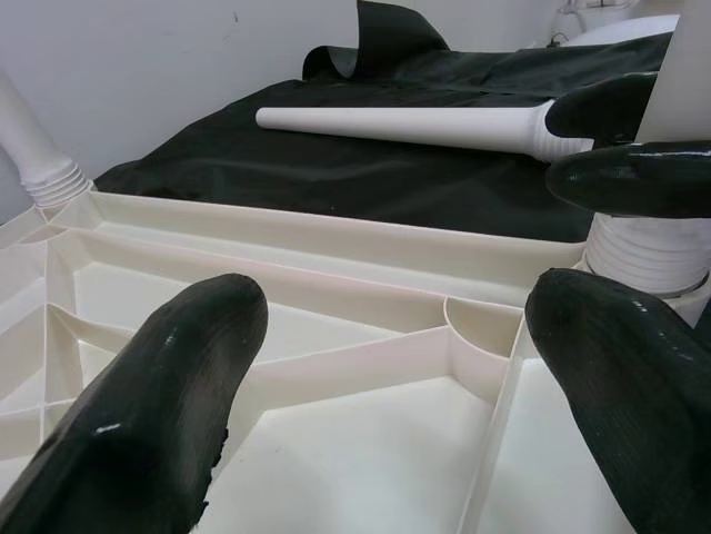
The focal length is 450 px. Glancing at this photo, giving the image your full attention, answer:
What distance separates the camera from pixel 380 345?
19.8 cm

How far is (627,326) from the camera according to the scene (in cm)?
7.0

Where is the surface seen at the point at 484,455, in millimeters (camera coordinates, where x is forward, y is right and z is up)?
(168, 48, -71)

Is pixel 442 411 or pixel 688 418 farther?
pixel 442 411

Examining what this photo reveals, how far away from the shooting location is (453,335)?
0.639 feet

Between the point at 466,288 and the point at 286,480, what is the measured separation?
0.131 metres

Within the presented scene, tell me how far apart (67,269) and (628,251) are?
354 millimetres

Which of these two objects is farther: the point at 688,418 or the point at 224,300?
the point at 224,300

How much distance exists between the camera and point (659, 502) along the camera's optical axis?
0.064 m

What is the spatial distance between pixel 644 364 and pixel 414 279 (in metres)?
0.190

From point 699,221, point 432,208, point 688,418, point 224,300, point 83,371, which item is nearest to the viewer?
point 688,418

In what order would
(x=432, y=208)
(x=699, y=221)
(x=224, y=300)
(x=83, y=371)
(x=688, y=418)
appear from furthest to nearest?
1. (x=432, y=208)
2. (x=83, y=371)
3. (x=699, y=221)
4. (x=224, y=300)
5. (x=688, y=418)

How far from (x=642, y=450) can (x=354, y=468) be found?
0.132 meters

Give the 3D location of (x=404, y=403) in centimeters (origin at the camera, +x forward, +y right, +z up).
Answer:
(19.3, 2.0, -5.9)

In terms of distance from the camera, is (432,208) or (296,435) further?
(432,208)

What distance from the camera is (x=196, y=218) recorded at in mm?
318

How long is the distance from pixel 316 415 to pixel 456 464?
6.5cm

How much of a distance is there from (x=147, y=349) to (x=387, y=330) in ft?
0.561

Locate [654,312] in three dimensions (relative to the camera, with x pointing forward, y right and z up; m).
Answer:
(0.070, 0.047, -0.007)

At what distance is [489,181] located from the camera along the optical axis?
0.351 meters

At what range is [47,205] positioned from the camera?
34.1 centimetres

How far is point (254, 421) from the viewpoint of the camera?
0.677ft

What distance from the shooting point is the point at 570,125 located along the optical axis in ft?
0.737
